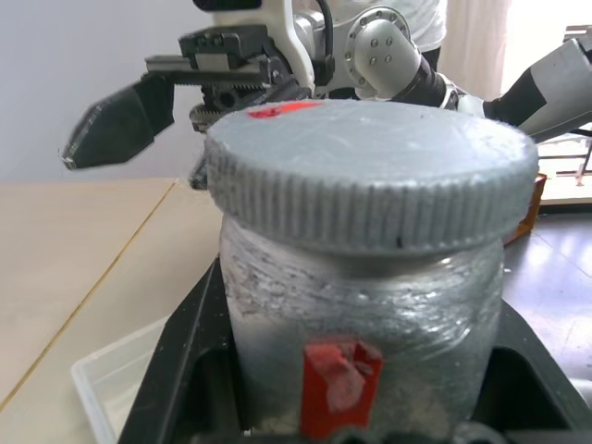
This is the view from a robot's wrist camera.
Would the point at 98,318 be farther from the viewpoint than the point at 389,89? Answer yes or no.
yes

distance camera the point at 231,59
16.7 centimeters

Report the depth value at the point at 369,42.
27.8 centimeters

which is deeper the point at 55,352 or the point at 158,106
the point at 55,352

